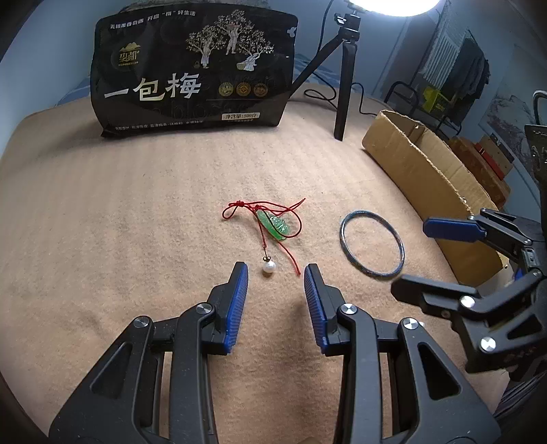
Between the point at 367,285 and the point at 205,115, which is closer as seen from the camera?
the point at 367,285

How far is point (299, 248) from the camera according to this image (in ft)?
0.50

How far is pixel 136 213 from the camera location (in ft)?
0.45

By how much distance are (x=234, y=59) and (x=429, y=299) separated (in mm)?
269

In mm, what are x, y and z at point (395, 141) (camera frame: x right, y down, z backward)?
(149, -91, -216)

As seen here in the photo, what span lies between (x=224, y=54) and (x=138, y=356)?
0.843 feet

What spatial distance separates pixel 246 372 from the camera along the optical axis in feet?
0.31

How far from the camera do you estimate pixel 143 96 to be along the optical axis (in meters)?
0.17

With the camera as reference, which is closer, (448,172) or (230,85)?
(230,85)

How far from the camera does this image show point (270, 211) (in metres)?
0.16

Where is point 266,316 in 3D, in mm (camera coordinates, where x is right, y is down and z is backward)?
(-4, 61, -118)

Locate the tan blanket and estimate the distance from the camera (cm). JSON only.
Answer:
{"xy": [102, 212], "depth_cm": 12.8}

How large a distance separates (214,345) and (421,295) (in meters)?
0.10

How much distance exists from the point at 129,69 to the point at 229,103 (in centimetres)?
12.7

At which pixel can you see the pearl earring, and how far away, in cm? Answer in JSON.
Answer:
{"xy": [268, 265], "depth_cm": 13.6}

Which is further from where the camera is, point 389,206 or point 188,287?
point 389,206

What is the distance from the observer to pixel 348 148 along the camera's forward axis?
0.27m

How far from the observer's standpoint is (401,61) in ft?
4.68

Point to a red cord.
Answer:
(263,207)

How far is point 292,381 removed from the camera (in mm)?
94
